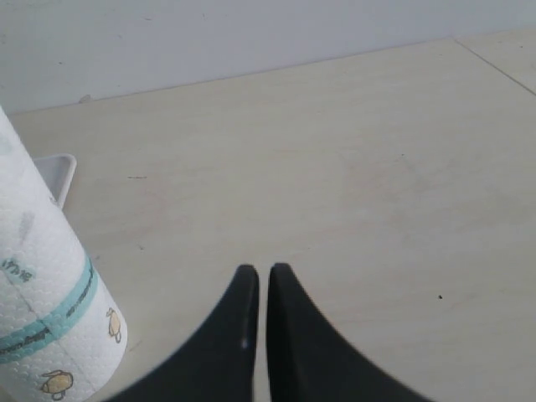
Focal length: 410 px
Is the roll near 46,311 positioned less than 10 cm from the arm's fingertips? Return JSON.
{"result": false}
